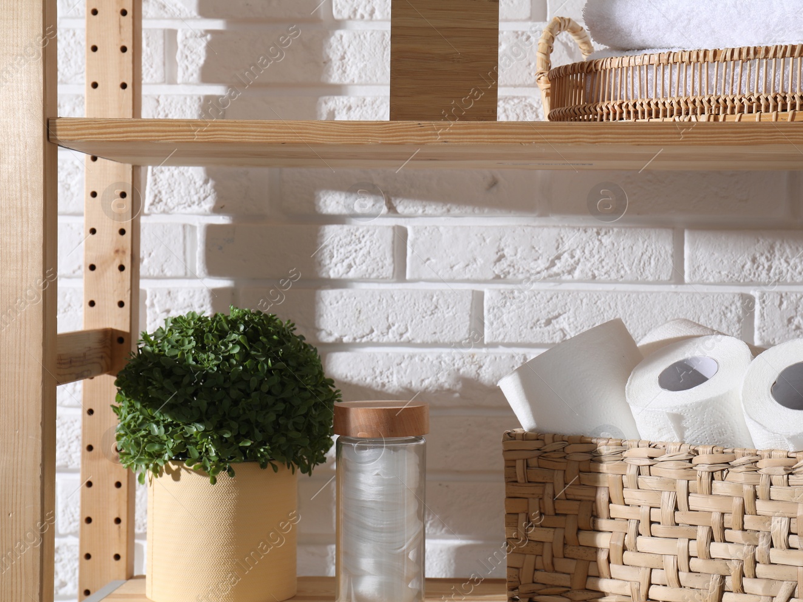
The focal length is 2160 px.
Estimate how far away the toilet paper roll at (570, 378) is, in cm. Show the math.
Endpoints: (499, 381), (627, 381)
Actual span: about 10.4 cm
Span in pixels = 627 - 499 = 128 px
Distance = focal length * actual span / span in pixels = 2160 * 10.4 / 128 = 175.5 cm
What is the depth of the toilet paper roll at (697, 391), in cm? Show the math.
Endpoints: (625, 391), (741, 391)
Actual span: about 9.2 cm
Span in pixels = 741 - 625 = 116 px
Distance = focal length * actual span / span in pixels = 2160 * 9.2 / 116 = 171.3 cm
